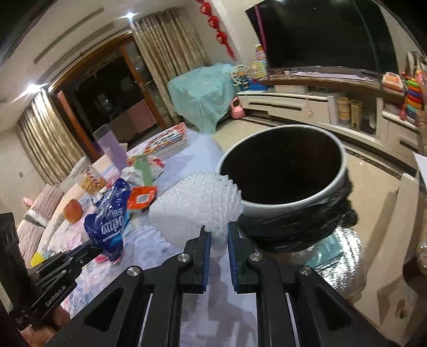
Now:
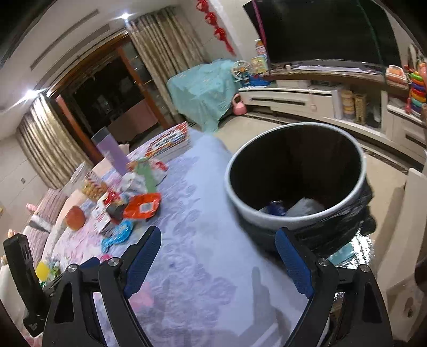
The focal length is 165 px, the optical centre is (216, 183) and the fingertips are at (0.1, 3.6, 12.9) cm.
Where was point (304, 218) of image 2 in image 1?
[283, 205]
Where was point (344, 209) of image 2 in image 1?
[322, 199]
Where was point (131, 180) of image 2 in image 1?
[130, 173]
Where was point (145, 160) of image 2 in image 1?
[144, 156]
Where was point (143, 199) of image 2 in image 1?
[140, 191]
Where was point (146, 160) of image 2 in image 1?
[145, 155]
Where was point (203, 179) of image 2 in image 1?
[197, 174]
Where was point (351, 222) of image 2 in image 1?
[329, 212]
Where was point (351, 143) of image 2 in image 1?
[334, 143]
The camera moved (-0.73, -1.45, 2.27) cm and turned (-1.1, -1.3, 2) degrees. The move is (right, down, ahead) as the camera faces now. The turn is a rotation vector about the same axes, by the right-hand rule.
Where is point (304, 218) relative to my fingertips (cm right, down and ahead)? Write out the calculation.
Same point in image 1: (283, 205)
Lens distortion: too large to triangulate
Estimated depth: about 13.1 cm
Right of the camera: about 8.0 cm
Down from the camera: about 3.2 cm
From the fingertips = (right, down, depth) - fingertips = (8.0, 3.2, 13.1) - (0.1, 3.6, 12.9) = (7.9, -0.4, 0.2) cm
Between the fingers? no
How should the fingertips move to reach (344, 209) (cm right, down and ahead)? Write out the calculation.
Same point in image 1: (322, 199)
Lens distortion: too large to triangulate
Estimated depth: about 11.9 cm
Right of the camera: about 12.0 cm
Down from the camera: about 2.5 cm
From the fingertips = (right, down, depth) - fingertips = (12.0, 2.5, 11.9) - (0.1, 3.6, 12.9) = (11.9, -1.1, -1.0) cm
Between the fingers? no
